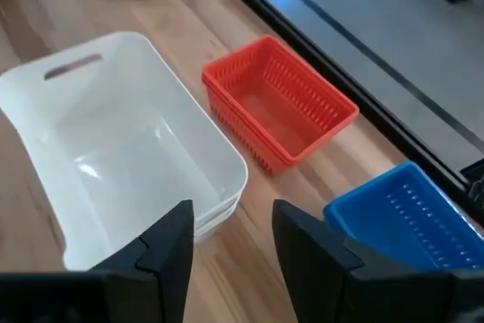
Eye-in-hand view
* **wrist frame vert delta from the gripper's centerline to the blue basket near x=395, y=213:** 12 cm down
* **end effector lateral offset to the white basket near x=133, y=152:** 10 cm left
* **required lateral move for the blue basket near x=395, y=213:** Right
* **the white basket near x=133, y=152 depth estimate:** 36 cm
* **Euclidean distance to the orange basket near x=284, y=109 from fingertips:** 32 cm
* **the blue basket near x=395, y=213 along-axis offset from fingertips:** 19 cm
